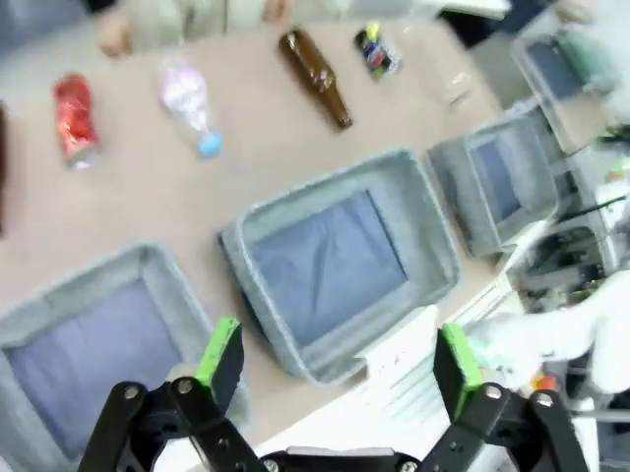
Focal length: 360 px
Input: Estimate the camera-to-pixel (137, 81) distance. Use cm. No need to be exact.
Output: 44
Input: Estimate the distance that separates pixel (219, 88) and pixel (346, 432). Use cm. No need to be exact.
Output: 63
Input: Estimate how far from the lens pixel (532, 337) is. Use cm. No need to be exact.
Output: 68
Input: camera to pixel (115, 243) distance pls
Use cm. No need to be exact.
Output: 40
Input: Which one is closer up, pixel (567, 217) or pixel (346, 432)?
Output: pixel (346, 432)
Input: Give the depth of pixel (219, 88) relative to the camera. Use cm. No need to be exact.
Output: 49
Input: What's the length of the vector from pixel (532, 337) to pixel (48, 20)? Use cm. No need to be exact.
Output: 212
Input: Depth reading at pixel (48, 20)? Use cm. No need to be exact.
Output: 105
